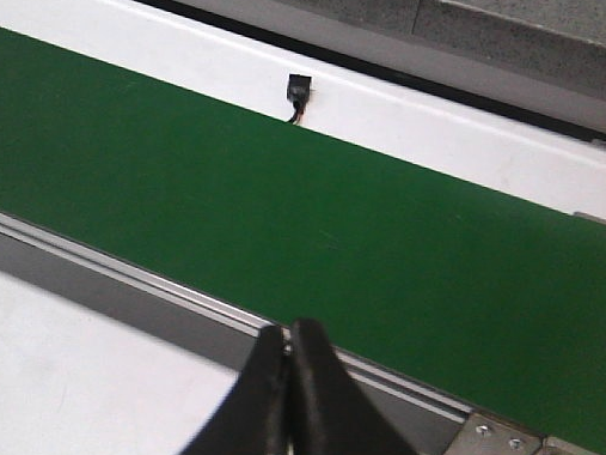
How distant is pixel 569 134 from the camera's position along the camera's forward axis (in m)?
0.527

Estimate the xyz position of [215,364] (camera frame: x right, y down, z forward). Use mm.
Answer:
(-53, 83, 360)

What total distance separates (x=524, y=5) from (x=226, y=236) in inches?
12.68

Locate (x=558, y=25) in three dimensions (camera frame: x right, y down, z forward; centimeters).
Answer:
(19.9, -15.7, 46.2)

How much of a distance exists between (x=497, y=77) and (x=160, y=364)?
1.213 ft

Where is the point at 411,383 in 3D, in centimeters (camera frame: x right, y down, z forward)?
(5.3, 7.6, 29.1)

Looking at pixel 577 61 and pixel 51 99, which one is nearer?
pixel 51 99

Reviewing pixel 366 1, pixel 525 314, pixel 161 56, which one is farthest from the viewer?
pixel 161 56

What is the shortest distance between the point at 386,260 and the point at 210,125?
151 millimetres

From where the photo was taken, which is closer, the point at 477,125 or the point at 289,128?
the point at 289,128

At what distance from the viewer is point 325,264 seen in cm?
32.8

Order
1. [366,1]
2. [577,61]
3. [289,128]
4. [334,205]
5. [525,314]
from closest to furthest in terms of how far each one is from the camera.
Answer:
[525,314]
[334,205]
[289,128]
[577,61]
[366,1]

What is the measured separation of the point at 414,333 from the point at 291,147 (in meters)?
0.147

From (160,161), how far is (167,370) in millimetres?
128

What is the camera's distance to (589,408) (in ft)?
0.946

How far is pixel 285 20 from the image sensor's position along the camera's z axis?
1.843ft

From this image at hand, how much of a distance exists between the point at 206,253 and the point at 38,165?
12.4cm

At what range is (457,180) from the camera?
37.9cm

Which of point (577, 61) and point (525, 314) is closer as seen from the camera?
point (525, 314)

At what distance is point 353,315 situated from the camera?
31.0cm

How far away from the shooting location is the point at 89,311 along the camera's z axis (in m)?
0.375

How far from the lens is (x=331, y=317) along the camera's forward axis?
1.008ft

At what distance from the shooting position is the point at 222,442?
0.074 meters
